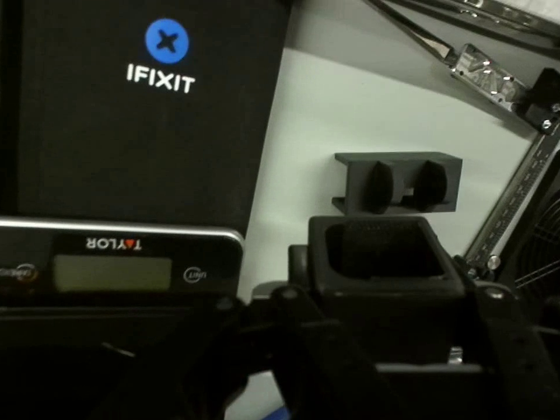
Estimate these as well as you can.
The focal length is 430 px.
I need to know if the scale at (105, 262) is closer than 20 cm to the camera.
no
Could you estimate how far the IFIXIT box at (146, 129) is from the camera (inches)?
It's about 9.1 in away.
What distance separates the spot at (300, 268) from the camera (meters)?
Around 0.145 m.
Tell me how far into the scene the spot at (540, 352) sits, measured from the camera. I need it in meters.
I'd say 0.091 m.
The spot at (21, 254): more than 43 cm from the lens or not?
no
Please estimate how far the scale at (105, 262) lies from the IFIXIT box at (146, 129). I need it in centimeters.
About 7.9 cm.
